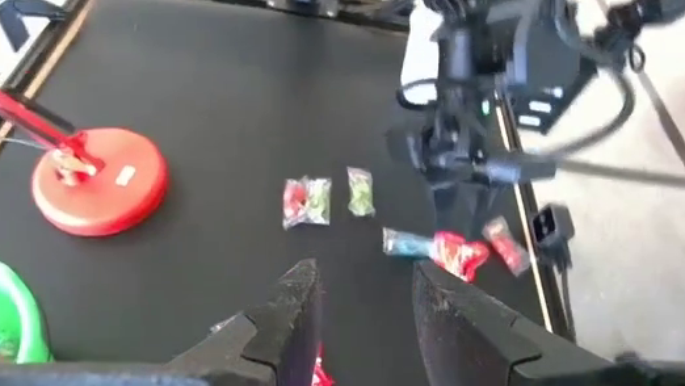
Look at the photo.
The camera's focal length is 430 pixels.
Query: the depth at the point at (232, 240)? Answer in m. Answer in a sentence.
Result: In camera coordinates, the point at (232, 240) has a depth of 0.508m.
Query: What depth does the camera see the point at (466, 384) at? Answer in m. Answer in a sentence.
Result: Looking through the camera, the point at (466, 384) is about 0.073m away.
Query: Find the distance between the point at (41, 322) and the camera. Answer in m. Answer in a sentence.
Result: The estimated depth of the point at (41, 322) from the camera is 0.308m.
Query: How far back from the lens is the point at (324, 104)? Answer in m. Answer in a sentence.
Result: From the lens, the point at (324, 104) is about 0.667m away.
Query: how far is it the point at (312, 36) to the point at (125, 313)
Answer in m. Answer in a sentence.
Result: The 3D distance between the point at (312, 36) and the point at (125, 313) comes to 0.547m.
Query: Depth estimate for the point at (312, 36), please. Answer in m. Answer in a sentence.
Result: The depth of the point at (312, 36) is 0.761m.
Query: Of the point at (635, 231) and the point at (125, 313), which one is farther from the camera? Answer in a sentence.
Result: Of the point at (125, 313) and the point at (635, 231), the more distant from the viewpoint is the point at (635, 231).
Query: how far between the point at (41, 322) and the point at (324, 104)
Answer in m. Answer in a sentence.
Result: The straight-line distance between the point at (41, 322) and the point at (324, 104) is 0.472m.
